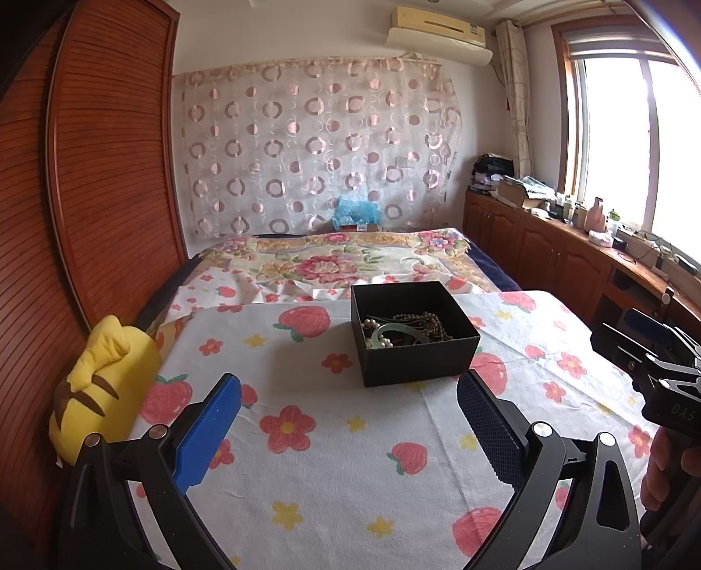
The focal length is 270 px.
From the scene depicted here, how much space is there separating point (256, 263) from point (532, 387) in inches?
46.97

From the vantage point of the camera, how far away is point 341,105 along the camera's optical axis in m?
1.66

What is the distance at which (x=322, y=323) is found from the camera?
38.3cm

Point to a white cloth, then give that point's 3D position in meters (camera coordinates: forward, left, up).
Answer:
[342, 474], at (0.196, 0.006, -0.150)

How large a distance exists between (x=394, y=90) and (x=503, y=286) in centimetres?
168.8

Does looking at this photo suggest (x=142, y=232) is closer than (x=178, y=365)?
No

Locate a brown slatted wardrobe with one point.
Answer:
[88, 176]

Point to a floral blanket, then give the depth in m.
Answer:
(333, 259), 1.270 m

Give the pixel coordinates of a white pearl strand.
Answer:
[385, 342]

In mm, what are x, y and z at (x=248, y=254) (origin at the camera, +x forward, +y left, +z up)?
(1266, 504, 219)

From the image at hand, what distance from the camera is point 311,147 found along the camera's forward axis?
1.80 meters

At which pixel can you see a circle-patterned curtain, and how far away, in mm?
(316,149), 1821 mm

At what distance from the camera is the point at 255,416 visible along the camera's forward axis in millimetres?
245

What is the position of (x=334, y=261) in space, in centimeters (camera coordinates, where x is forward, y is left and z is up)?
(125.2, 7.4, 17.4)

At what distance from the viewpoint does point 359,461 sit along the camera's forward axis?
20.7 centimetres

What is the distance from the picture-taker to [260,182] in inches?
74.01

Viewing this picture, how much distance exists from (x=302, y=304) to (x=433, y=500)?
33.2 cm

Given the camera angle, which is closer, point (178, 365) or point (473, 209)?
point (178, 365)

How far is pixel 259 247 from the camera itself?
1.34 m

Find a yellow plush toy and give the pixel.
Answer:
(105, 386)

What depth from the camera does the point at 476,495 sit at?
0.17m

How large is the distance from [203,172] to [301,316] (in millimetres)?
2017

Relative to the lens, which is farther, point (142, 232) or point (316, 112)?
point (316, 112)
